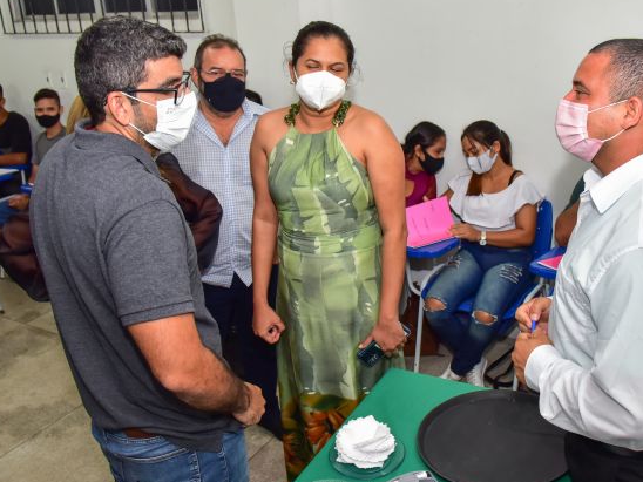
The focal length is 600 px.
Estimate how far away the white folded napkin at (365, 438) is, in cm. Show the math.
Edges: (335, 442), (396, 442)
Real span ≈ 13.1 cm
Apparent span = 396 - 335 = 61 px
Depth = focal length × real span / apparent span = 600 × 13.1 / 61 = 128.9 cm
